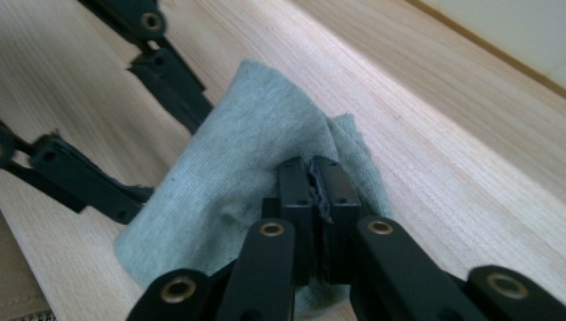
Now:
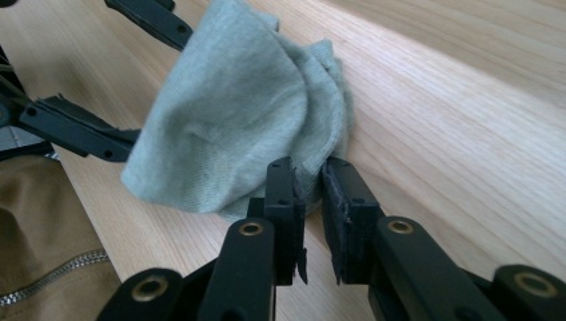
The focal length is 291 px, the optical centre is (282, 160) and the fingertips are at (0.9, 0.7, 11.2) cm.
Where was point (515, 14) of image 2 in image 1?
[561, 131]
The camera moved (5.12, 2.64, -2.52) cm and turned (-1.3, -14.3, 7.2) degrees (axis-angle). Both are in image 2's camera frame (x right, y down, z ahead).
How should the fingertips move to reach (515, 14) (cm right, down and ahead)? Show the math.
In image 1: (561, 131)
Lens distortion: small
Corrected for the turn = (561, 131) rotated by (1.3, 14.3, -7.2) degrees = (742, 59)
Parallax in x = 742 - 515 = 227 px
Pixels from centre = 742 - 282 = 460 px
Depth = (focal length × move right - pixels from centre × move ahead) / parallax = (291 × 5.12 - 460 × (-2.52)) / 227 = (1489.92 - (-1159.2)) / 227 = 2649.12 / 227 = 11.7 cm
Right of the camera = (x - centre x) × depth / focal length = (515 - 282) × 11.7 / 291 = 9.4 cm
Down from the camera = (y - centre y) × depth / focal length = (14 - 160) × 11.7 / 291 = -5.9 cm
Offset = (right, down, depth) - fingertips = (9.4, -5.9, 11.7) - (0.9, 0.7, 11.2) = (8.5, -6.6, 0.5) cm
Between the fingers? no
